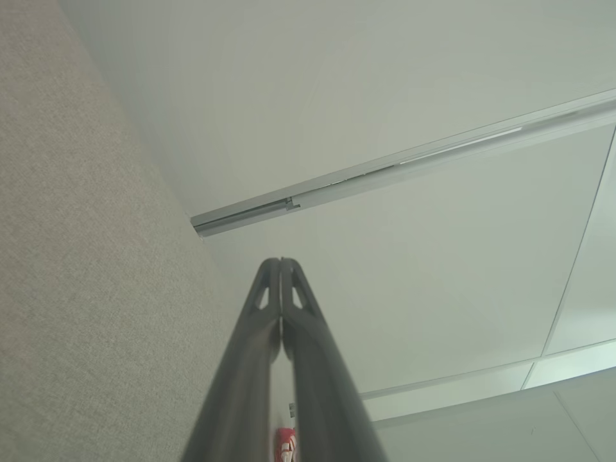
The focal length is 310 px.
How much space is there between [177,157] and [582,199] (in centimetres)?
106.1

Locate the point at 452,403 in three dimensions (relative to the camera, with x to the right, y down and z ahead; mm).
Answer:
(627, 754, 1371)

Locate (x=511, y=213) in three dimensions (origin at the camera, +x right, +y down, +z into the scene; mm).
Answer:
(553, -48, 896)

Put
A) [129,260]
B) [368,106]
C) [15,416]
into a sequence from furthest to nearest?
1. [368,106]
2. [129,260]
3. [15,416]

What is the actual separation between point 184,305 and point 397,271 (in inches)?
29.99

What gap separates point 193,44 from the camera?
1.778 ft

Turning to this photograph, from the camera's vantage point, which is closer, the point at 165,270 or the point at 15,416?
the point at 15,416

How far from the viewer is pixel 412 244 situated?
3.005 feet

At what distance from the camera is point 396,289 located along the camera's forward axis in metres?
1.01

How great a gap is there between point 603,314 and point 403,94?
4.232 ft

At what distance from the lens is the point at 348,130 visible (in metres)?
0.70

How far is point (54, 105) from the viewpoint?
225mm

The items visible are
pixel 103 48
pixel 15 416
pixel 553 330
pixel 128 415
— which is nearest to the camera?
pixel 15 416

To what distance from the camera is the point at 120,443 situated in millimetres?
190

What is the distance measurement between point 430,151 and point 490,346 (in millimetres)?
941

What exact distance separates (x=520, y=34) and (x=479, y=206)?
0.40 m

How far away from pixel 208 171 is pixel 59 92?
17.65 inches

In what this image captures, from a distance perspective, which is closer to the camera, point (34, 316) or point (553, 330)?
point (34, 316)

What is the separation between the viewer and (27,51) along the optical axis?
0.696 ft

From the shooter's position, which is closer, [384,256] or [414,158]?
[414,158]

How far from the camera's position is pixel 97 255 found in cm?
22.0

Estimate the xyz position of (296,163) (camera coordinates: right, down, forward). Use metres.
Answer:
(-0.026, -0.152, 0.719)

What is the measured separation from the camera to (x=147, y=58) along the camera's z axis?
1.770 feet
